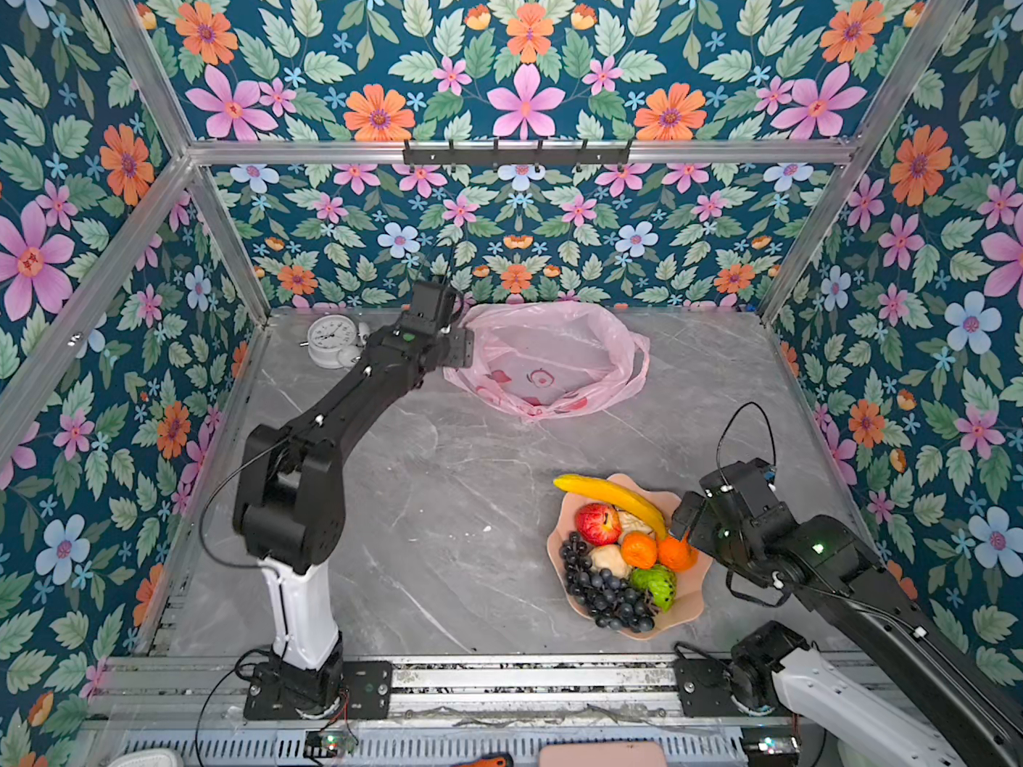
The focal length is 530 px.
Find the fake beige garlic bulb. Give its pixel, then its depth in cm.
(609, 555), 81.7 cm
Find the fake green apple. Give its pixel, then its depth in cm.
(661, 582), 77.3 cm
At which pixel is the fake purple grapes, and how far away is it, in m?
(612, 601), 0.749 m
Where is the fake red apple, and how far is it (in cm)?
(600, 523), 84.1 cm
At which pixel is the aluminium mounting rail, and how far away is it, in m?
(429, 690), 0.768 m
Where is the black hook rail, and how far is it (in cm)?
(450, 156), 93.7 cm
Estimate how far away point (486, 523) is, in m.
0.92
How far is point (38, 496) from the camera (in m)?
0.67
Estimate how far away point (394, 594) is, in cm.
84.7
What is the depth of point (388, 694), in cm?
75.0
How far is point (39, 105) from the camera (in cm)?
66.7
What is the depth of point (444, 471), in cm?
98.0
